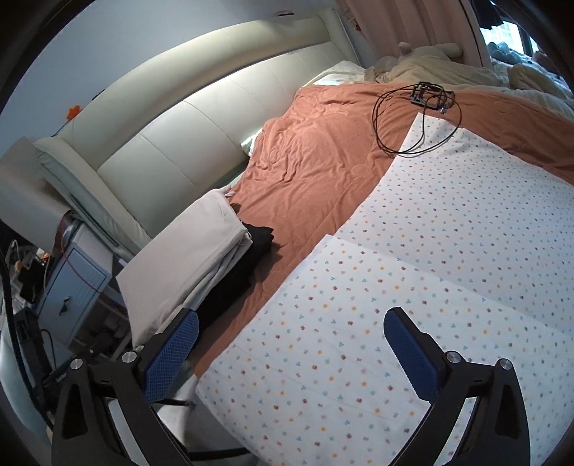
Q: From the camera's point of view, is the surface at (295, 333) or the folded black garment at (248, 265) farther away?
A: The folded black garment at (248, 265) lies farther out.
Q: Say whether the surface at (407, 276) sits closer to the lens than the surface at (350, 384) does.
A: no
Q: Which of the surface at (309, 413) or the surface at (177, 266) is the shorter distance from the camera?
A: The closer one is the surface at (309, 413).
Q: Could you estimate how far the surface at (130, 289) is from the camera, in millimeters?
A: Estimated at 394 millimeters.
Q: So how far away from us is the surface at (288, 181) in this picture, in millimeters?
A: It's about 656 millimeters away.
